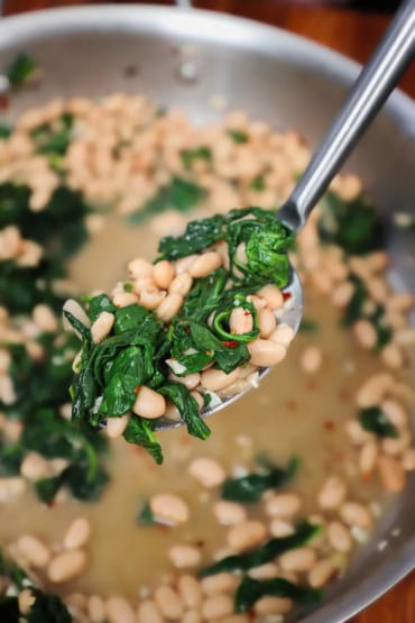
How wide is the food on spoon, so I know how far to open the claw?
2.3 inches
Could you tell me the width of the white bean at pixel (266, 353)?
0.4 inches
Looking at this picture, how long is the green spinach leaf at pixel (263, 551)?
2.0 inches
